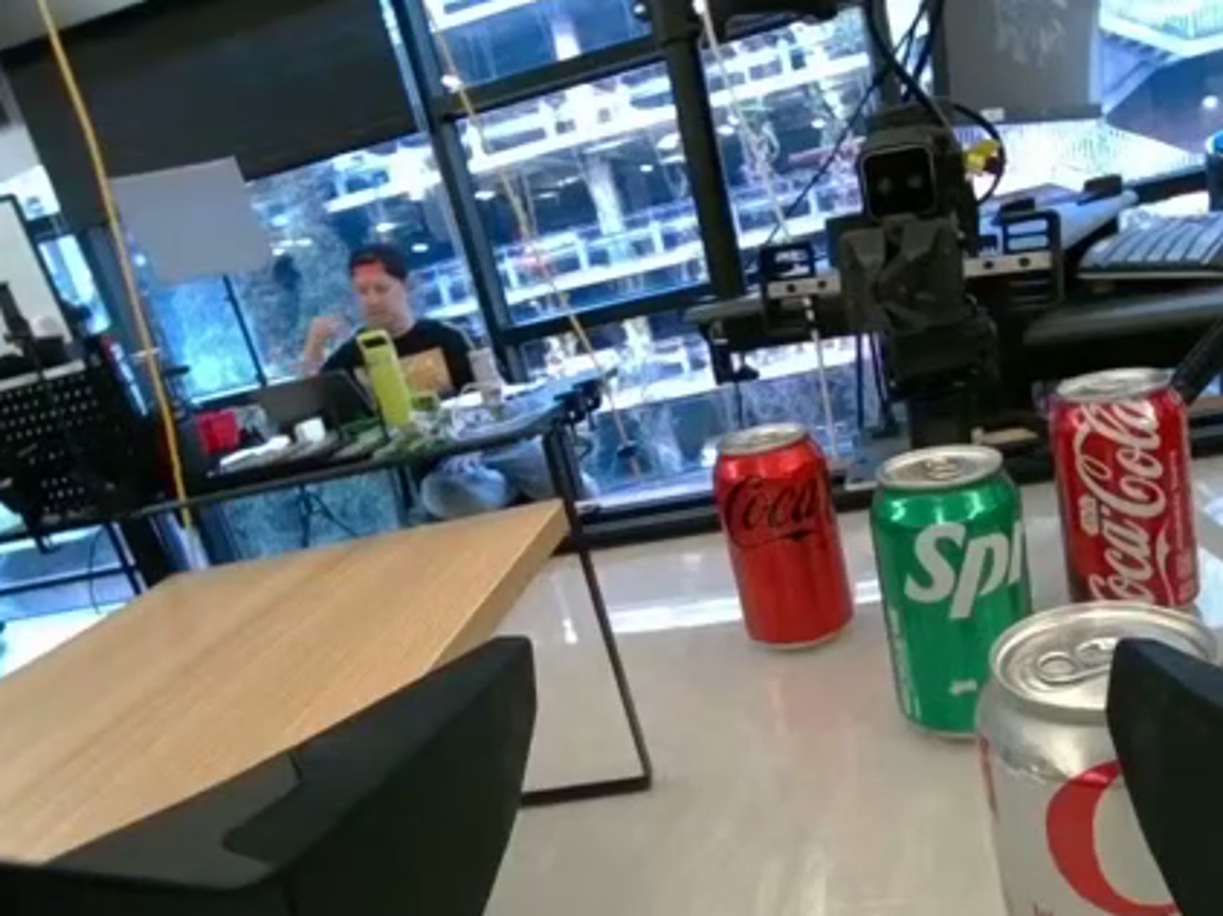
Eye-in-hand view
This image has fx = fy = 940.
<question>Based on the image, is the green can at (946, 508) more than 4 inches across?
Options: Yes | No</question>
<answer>No</answer>
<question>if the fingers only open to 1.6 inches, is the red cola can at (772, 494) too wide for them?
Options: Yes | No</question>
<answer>Yes</answer>
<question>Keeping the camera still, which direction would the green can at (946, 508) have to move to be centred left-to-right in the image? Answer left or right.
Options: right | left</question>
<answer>left</answer>
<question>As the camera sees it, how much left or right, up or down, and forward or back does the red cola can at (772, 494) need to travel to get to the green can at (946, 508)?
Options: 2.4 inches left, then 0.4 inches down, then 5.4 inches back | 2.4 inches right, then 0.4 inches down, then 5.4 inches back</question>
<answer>2.4 inches right, then 0.4 inches down, then 5.4 inches back</answer>
